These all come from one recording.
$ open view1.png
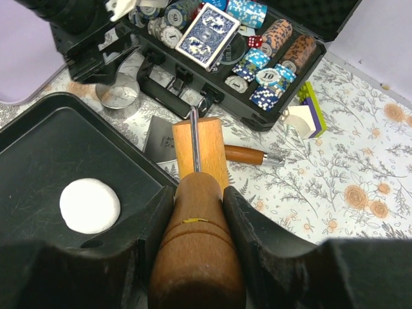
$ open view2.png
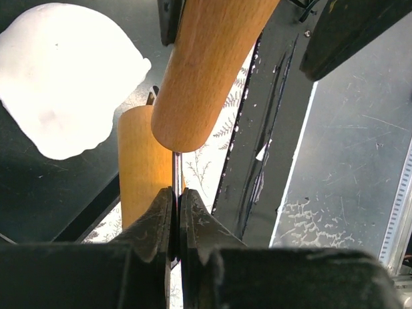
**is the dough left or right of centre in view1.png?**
Left.

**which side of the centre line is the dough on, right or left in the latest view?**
Left.

